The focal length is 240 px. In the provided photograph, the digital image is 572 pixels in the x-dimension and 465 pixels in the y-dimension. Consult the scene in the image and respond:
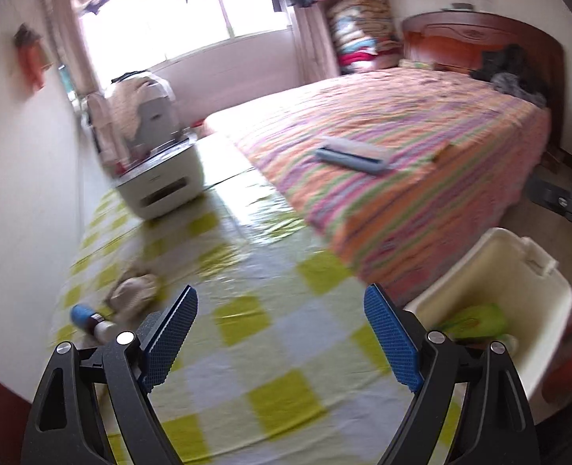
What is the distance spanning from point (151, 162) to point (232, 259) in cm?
28.6

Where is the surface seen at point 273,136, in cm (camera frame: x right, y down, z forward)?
(-3.7, -28.8, 68.9)

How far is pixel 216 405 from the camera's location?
0.590ft

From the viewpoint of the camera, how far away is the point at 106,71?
156.0 centimetres

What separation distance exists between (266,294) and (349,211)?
6.80 inches

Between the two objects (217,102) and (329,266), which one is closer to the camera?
(329,266)

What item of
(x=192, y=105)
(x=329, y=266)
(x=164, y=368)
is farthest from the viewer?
(x=192, y=105)

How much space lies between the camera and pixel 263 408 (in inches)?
6.83

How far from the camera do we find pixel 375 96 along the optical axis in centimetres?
83.3

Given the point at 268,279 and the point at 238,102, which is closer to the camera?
the point at 268,279

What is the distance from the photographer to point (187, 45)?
6.078ft

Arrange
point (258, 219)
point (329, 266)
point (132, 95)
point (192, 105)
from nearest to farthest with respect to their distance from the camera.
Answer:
point (329, 266) → point (258, 219) → point (132, 95) → point (192, 105)

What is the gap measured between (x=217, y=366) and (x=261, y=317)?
72mm

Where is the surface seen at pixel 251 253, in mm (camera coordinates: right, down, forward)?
(-48, 30, 332)

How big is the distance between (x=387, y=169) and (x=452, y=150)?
0.601 ft

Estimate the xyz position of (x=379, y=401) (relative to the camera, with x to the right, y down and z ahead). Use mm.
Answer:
(78, 141, 155)

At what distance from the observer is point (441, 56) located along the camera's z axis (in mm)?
1369

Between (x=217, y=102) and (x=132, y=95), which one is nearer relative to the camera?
(x=132, y=95)

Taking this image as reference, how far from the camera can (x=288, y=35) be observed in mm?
2152

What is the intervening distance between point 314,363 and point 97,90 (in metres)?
1.89

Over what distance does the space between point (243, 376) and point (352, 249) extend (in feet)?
0.71

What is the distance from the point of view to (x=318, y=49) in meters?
2.17

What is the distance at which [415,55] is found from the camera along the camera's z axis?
5.316 ft
